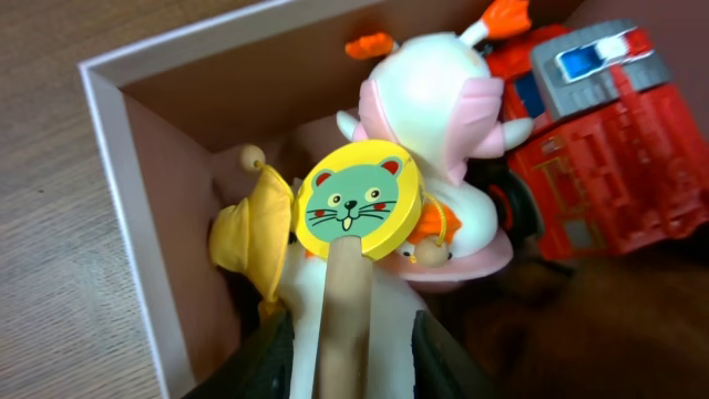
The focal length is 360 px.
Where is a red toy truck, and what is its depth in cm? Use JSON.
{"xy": [602, 190], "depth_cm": 11.4}
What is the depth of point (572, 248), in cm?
13.0
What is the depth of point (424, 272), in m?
0.131
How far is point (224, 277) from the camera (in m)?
0.146
